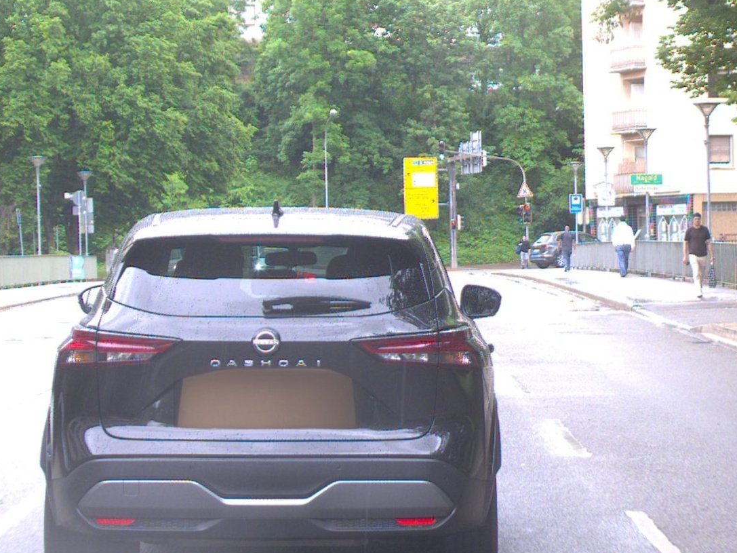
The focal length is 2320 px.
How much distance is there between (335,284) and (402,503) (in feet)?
2.72

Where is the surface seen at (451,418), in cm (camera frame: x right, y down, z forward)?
(31, 52, 858)

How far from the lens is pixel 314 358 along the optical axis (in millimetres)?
8466

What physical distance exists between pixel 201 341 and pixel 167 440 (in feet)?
1.24

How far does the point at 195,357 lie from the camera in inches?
327

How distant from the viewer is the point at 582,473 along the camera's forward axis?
14.4 metres

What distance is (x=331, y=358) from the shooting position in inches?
332

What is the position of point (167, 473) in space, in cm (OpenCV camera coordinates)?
(-74, 72, 853)

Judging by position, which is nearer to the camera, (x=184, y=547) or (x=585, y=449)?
(x=184, y=547)

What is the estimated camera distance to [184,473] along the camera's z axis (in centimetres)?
854

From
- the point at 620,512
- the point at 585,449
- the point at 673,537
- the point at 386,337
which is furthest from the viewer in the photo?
the point at 585,449

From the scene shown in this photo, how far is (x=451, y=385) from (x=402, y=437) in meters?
0.27

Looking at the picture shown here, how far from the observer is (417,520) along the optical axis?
8.46 metres

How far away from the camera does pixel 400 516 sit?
8.47 m

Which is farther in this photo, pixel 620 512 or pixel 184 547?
pixel 620 512

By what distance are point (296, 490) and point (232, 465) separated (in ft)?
0.87

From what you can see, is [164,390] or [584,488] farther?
[584,488]

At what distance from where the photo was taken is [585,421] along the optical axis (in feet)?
59.9

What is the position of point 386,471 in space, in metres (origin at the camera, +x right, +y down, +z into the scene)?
(0.06, 0.71, 8.53)

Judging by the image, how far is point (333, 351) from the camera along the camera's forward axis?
8.48 metres

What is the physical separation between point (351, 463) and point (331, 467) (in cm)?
8

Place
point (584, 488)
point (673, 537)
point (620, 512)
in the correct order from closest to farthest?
point (673, 537) → point (620, 512) → point (584, 488)

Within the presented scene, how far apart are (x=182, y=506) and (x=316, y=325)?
2.67 feet
